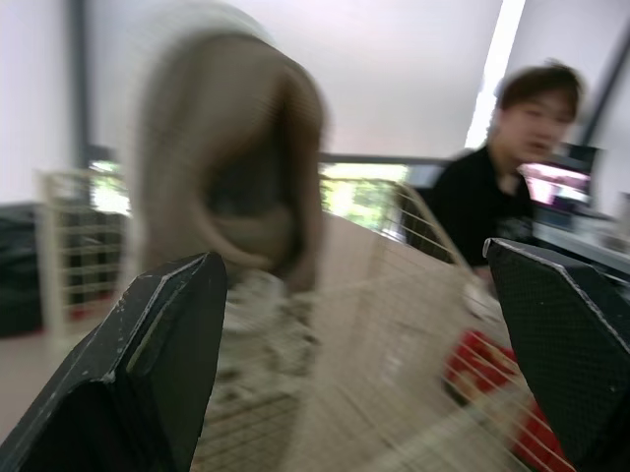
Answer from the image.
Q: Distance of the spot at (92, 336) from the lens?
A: Depth: 63 millimeters.
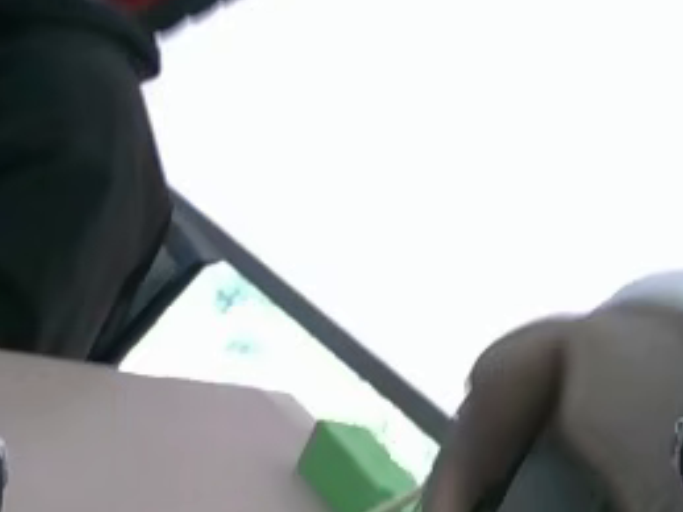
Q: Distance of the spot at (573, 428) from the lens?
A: Depth: 243 millimeters.
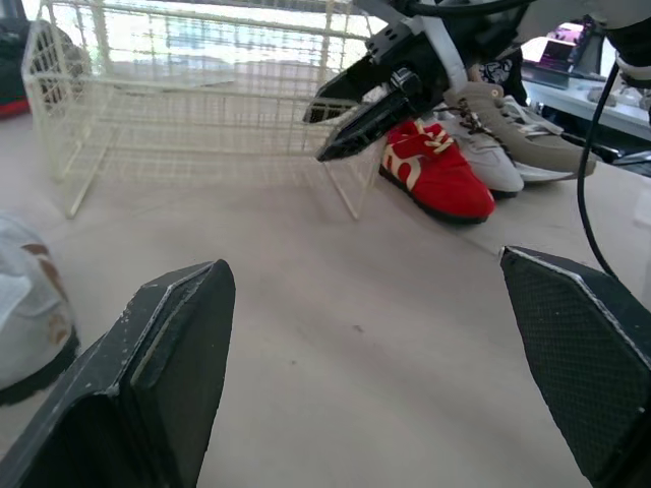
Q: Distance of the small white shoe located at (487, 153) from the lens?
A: Depth: 447 millimeters.
